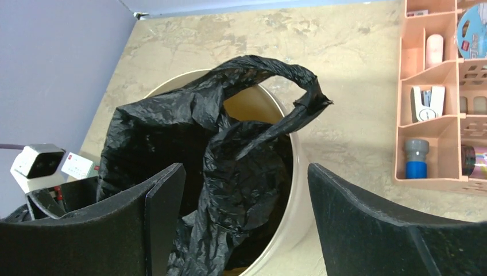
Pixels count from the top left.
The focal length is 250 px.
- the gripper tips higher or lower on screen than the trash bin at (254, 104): lower
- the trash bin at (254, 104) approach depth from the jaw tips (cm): 13.2
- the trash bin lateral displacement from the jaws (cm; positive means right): 0.9
